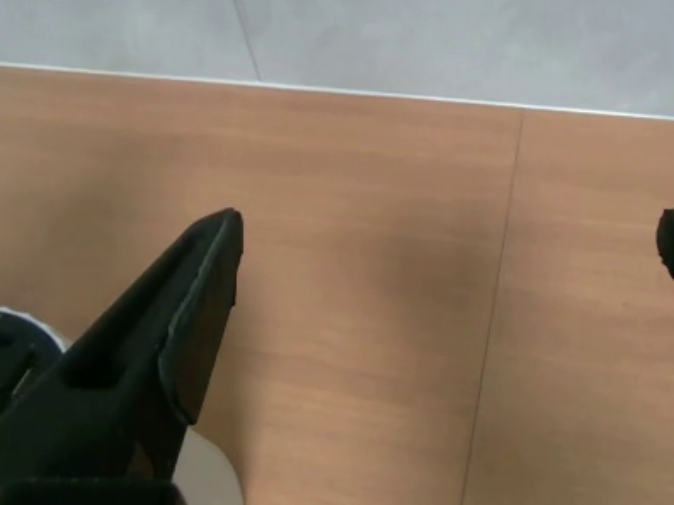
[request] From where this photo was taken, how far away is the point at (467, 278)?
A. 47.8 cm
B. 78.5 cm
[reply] A
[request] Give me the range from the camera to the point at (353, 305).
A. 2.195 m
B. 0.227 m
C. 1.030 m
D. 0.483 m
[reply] D
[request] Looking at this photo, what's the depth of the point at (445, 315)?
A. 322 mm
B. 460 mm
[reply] B
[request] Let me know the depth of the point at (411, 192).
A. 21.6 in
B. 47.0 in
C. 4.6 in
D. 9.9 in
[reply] A
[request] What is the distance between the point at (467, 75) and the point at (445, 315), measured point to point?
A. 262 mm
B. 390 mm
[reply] A
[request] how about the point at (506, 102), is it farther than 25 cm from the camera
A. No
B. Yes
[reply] B
